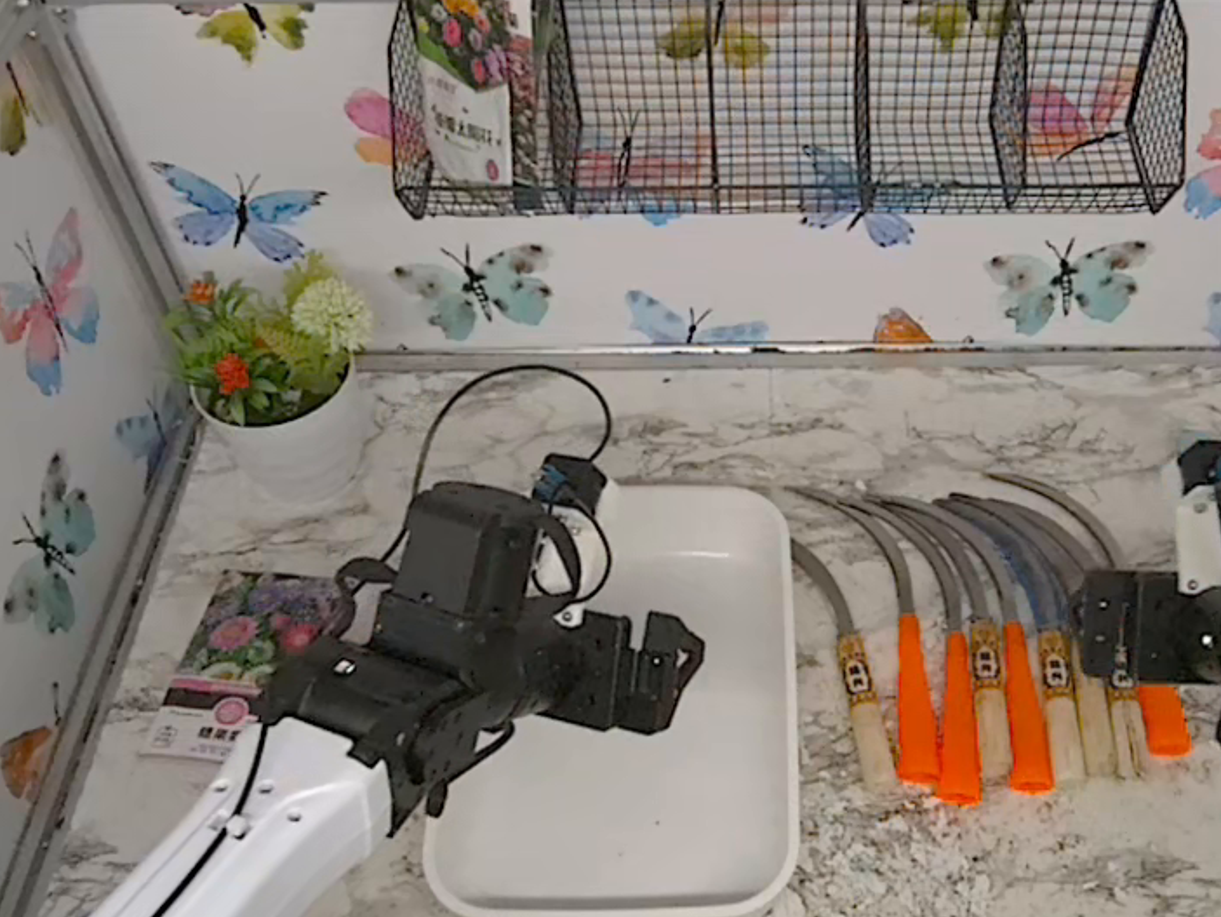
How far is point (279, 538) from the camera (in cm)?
110.8
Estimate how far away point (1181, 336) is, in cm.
127.4
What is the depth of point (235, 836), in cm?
50.3
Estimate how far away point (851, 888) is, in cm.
91.1
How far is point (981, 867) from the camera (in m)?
0.922
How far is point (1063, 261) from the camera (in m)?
1.213
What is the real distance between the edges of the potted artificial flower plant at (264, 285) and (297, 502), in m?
0.184
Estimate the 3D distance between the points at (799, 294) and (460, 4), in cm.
44.6
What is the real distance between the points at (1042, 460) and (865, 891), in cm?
43.1
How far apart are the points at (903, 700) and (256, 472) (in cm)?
58.6
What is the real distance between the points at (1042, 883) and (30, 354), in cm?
85.7
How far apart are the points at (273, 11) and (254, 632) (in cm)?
48.2
